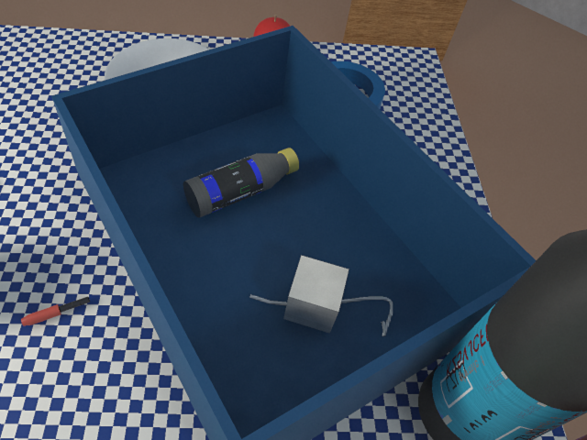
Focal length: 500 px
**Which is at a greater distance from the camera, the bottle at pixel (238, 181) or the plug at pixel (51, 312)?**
The bottle

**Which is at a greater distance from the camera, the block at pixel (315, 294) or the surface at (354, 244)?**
The surface at (354, 244)

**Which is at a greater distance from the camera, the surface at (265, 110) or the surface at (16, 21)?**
The surface at (16, 21)

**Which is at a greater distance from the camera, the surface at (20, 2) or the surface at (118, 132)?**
The surface at (20, 2)

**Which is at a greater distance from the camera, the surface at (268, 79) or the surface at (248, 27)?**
The surface at (248, 27)

